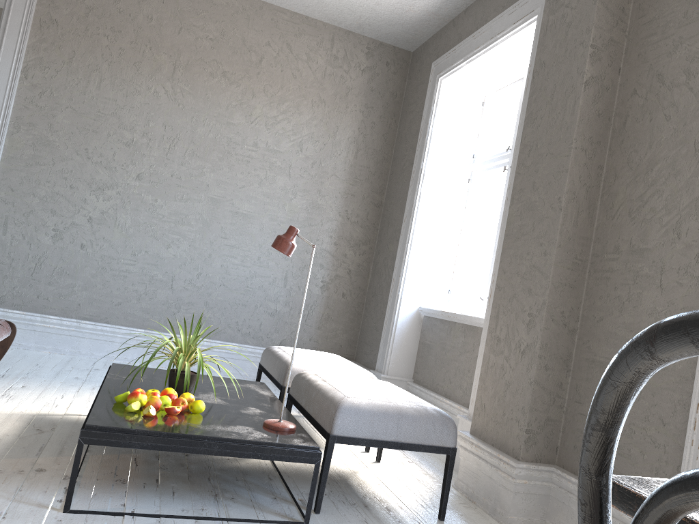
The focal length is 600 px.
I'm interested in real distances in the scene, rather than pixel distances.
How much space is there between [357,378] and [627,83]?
1.93m

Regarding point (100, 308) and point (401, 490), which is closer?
point (401, 490)

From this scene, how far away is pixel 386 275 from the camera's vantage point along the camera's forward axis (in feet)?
17.5

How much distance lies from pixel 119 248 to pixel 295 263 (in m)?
1.47

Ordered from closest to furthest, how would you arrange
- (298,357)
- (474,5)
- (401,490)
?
1. (401,490)
2. (298,357)
3. (474,5)

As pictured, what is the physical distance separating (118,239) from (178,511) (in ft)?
10.8

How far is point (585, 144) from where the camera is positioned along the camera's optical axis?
2.84 metres

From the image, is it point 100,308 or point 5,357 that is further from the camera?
point 100,308

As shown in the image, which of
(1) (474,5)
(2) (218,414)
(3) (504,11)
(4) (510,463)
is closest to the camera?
(2) (218,414)

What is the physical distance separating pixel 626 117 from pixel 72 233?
164 inches

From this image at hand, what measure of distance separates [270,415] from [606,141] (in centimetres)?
202

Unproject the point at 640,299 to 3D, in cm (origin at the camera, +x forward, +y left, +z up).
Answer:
(250, -110, -16)

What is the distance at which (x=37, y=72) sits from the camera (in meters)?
4.76

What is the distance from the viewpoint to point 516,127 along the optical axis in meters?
4.45

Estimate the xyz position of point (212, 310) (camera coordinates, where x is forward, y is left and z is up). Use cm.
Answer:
(522, 141, -42)

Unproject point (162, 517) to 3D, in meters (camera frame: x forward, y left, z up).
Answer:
(2.11, 0.74, -0.89)

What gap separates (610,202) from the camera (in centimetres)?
279

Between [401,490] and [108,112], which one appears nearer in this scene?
[401,490]

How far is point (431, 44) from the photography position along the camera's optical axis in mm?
5387

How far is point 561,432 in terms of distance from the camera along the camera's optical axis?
9.17 feet

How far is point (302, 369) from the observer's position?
341 centimetres

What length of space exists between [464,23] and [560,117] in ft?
7.21

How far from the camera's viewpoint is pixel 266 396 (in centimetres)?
312
